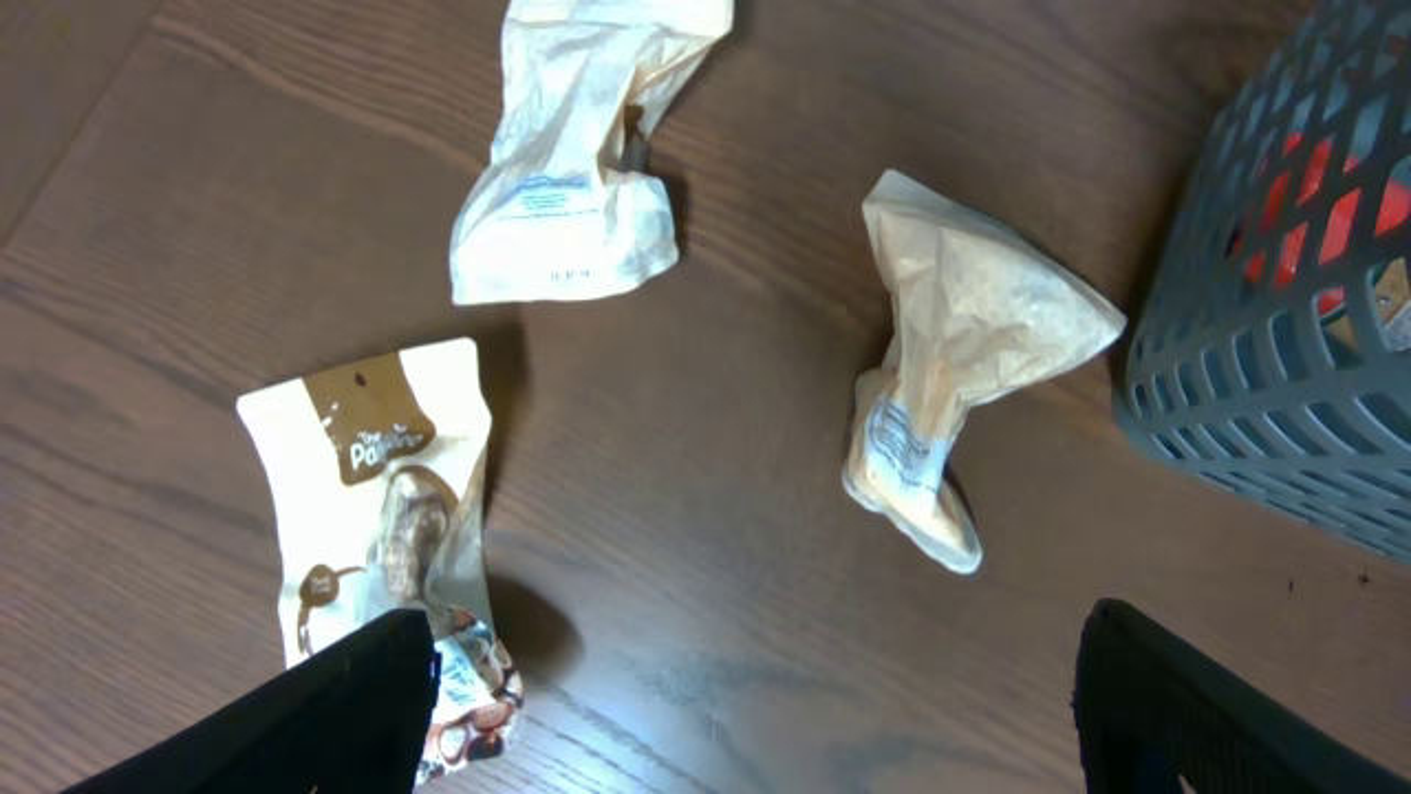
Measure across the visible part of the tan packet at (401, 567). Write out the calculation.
Physical span ~ 10.9 cm
Edges: (284, 590), (479, 553)
Span in pixels = sqrt((479 - 284)**2 + (590 - 553)**2) = 198 px
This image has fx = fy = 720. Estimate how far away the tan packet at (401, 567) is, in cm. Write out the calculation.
Distance = focal length * physical span / span in pixels = 720 * 10.9 / 198 = 39.6 cm
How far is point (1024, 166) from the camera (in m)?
0.43
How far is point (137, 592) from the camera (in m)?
0.40
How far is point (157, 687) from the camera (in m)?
0.39
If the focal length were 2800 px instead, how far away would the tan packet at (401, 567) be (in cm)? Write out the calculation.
Distance = focal length * physical span / span in pixels = 2800 * 10.9 / 198 = 154.1 cm
